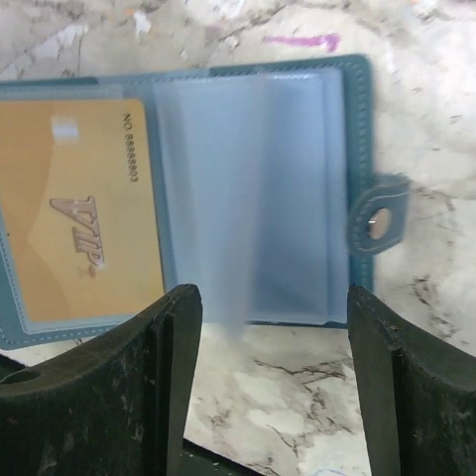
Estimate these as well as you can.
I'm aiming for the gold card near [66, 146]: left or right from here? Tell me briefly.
The gold card lies to the gripper's left.
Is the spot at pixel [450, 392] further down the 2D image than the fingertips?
Yes.
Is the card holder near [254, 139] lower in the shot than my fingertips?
No.
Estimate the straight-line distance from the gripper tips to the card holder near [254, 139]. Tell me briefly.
The card holder near [254, 139] sits 2.2in from the gripper's fingertips.
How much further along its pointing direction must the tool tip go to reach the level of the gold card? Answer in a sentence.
For the fingertips to be even with the gold card, the arm must advance 1.6in.
